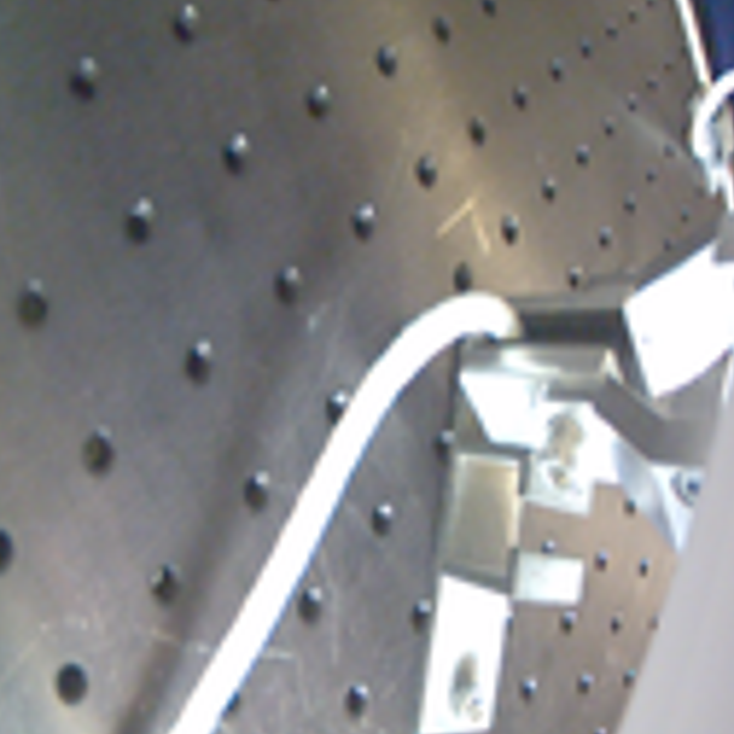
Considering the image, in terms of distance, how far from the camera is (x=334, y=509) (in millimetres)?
142

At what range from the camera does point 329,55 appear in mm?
143

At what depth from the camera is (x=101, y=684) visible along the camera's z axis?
10.9 cm

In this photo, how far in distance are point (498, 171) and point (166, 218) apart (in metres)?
0.101

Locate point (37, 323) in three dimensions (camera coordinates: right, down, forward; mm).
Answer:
(-61, -6, 104)

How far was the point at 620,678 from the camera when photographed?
221 millimetres

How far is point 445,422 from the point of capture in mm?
163

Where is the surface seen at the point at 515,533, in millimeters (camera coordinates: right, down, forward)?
(43, 36, 174)

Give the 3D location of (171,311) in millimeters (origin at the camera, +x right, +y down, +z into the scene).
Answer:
(-39, -8, 120)

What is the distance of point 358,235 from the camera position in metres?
0.150

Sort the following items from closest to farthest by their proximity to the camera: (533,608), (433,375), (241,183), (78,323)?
(78,323) < (241,183) < (433,375) < (533,608)

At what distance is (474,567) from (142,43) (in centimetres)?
12.0

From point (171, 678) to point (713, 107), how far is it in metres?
0.286

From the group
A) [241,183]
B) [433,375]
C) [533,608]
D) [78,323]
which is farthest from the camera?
[533,608]

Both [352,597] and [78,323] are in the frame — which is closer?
[78,323]

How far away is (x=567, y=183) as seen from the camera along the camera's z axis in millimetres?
201

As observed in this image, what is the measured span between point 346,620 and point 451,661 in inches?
1.38

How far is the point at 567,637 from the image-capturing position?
19.8 centimetres

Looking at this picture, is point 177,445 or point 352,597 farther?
point 352,597

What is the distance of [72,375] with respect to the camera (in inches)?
4.23

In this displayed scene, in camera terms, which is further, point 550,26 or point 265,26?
point 550,26

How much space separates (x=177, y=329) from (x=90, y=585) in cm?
4.2

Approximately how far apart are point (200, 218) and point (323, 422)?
4.4 centimetres
